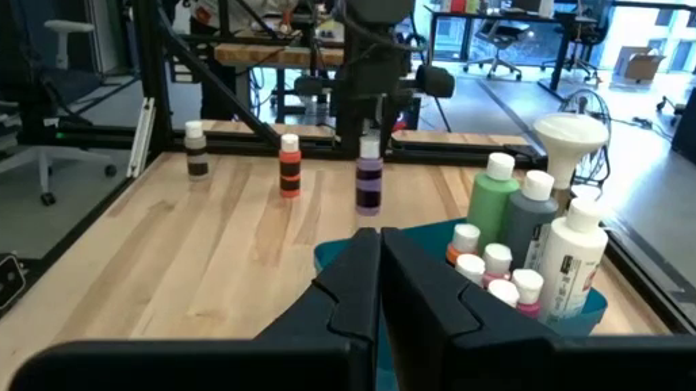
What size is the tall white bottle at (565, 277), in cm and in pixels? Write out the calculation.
Real size ≈ 11.7 cm
Edge pixels: (553, 321), (588, 201)
Size in pixels = √((588 − 553)² + (321 − 201)²) = 125 px
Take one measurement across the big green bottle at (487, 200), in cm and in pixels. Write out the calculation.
Real size ≈ 3.9 cm
Edge pixels: (471, 194), (505, 207)
Size in pixels = √((505 − 471)² + (207 − 194)²) = 36 px
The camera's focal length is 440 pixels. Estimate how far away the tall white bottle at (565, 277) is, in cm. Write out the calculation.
Depth = focal length × real size / size in pixels = 440 × 11.7 / 125 = 41.2 cm
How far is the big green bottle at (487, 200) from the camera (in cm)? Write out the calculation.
Depth = focal length × real size / size in pixels = 440 × 3.9 / 36 = 47.7 cm
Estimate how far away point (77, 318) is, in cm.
45.7
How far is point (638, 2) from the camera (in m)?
3.994
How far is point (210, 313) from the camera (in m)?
0.475
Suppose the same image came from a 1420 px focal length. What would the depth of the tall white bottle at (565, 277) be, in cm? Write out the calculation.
Depth = focal length × real size / size in pixels = 1420 × 11.7 / 125 = 132.9 cm
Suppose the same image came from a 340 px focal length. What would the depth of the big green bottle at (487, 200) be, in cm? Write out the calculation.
Depth = focal length × real size / size in pixels = 340 × 3.9 / 36 = 36.8 cm
